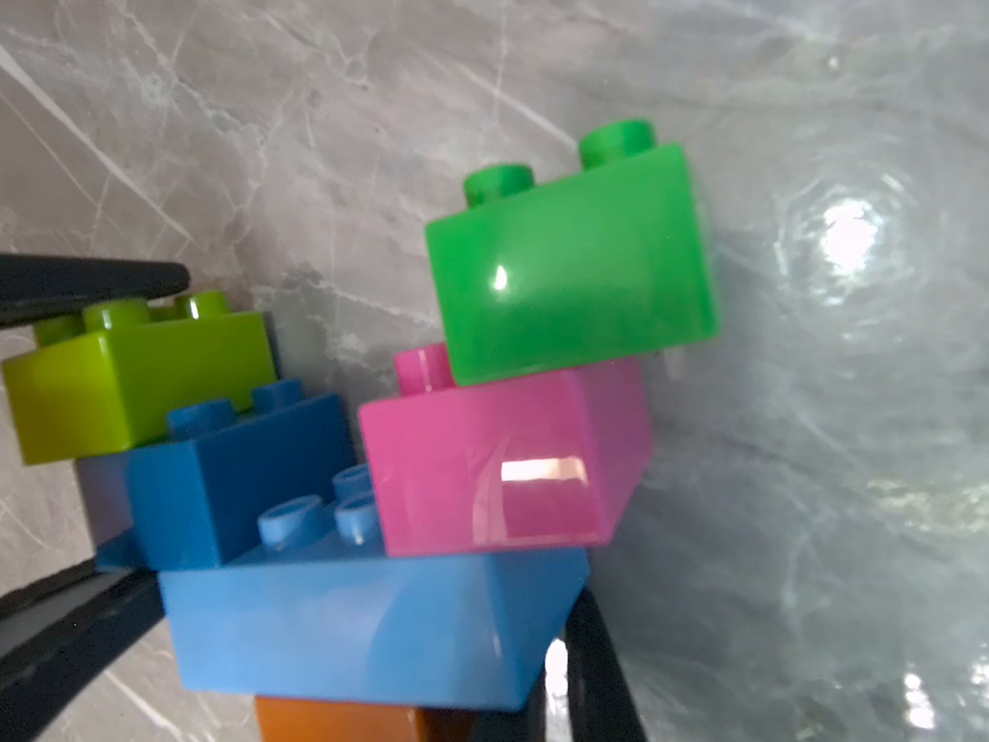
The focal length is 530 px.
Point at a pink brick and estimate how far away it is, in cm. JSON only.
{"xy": [503, 464], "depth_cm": 6.4}
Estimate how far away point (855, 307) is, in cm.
8.1
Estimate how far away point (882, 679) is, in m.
0.082
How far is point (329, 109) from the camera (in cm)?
11.2
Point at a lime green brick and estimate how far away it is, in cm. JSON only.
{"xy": [127, 363], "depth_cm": 9.0}
